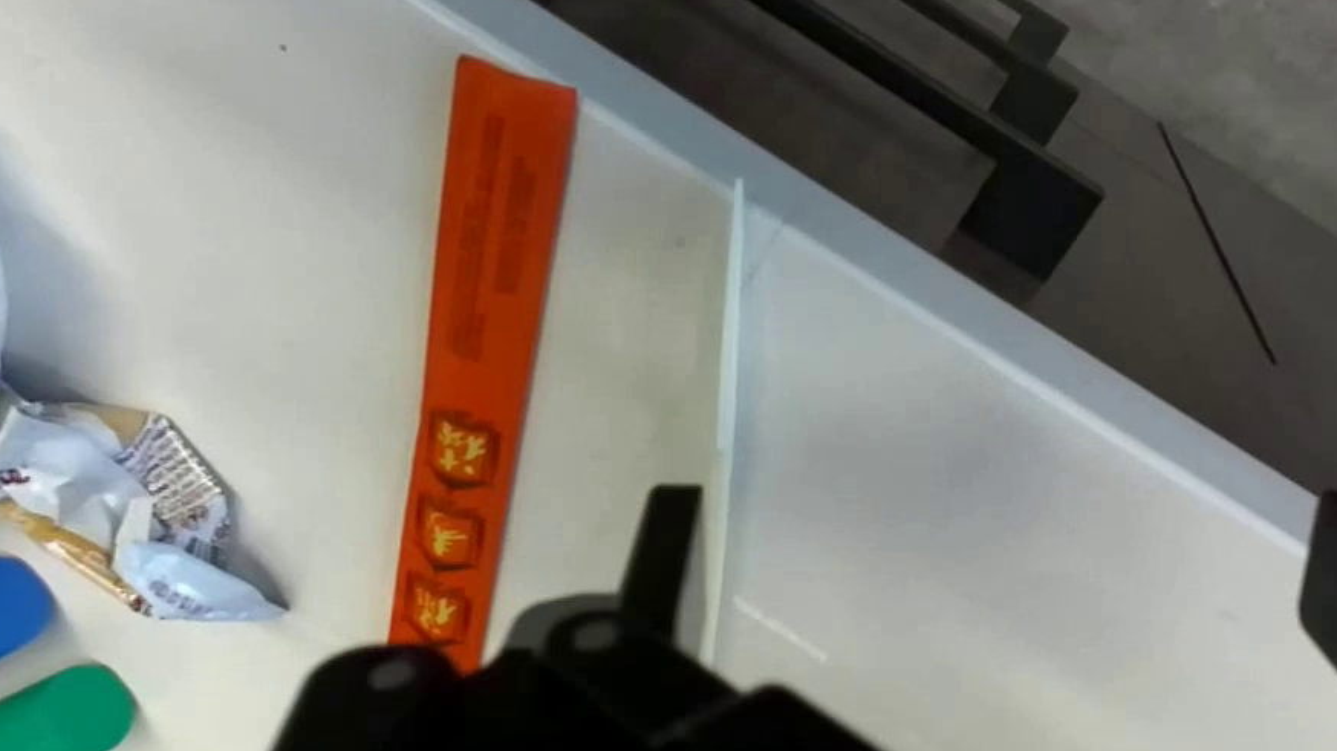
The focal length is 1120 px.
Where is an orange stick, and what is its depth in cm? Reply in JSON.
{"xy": [514, 115], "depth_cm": 25.9}
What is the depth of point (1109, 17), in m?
1.037
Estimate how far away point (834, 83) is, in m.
0.382
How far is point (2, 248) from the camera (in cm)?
30.3
